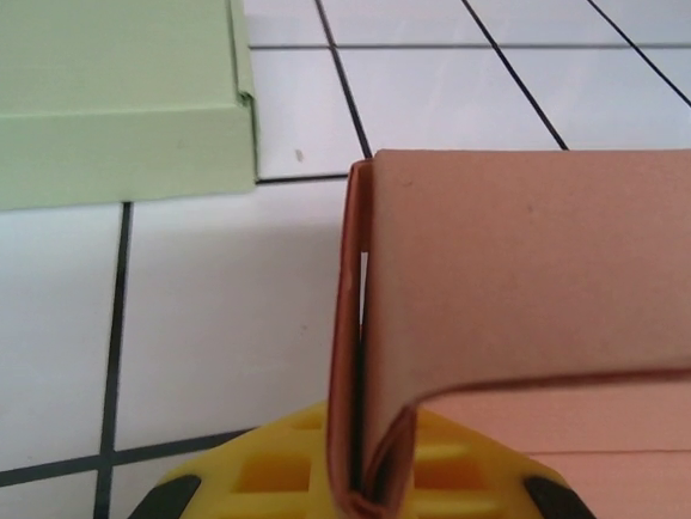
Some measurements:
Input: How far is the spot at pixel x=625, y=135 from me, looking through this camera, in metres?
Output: ~0.241 m
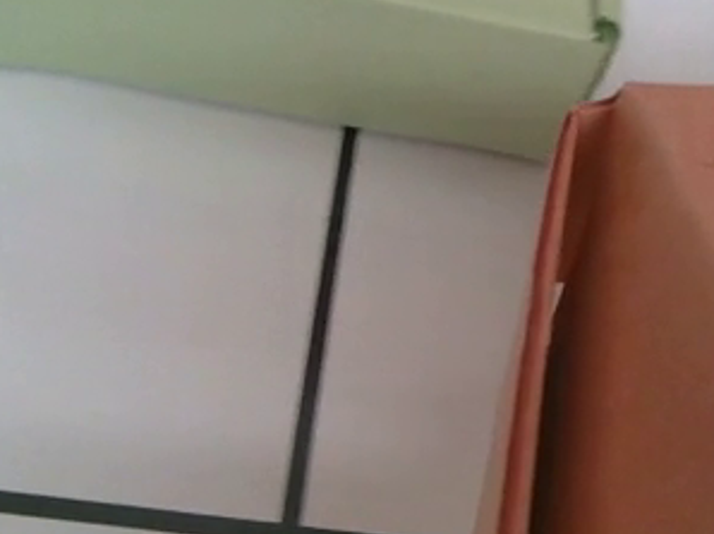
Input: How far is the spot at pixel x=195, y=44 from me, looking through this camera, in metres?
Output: ~0.204 m
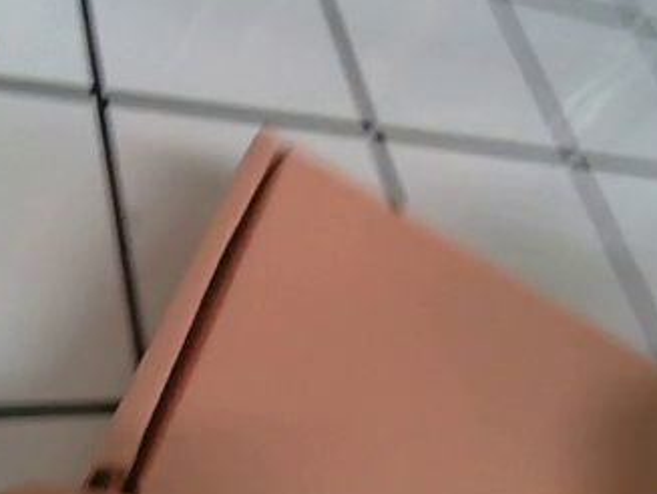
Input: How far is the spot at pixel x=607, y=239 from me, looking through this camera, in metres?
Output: ~0.324 m
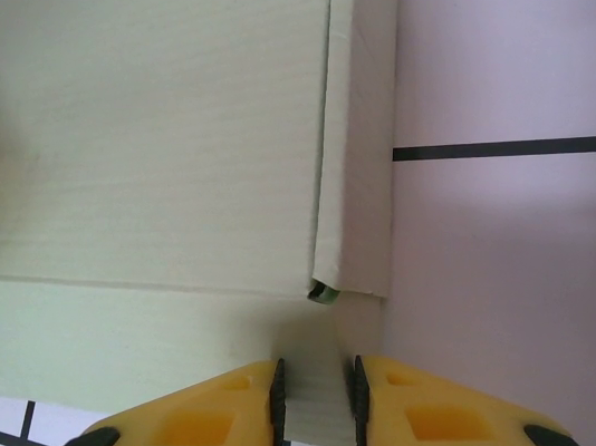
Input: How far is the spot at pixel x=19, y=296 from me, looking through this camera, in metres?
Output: ~0.125 m
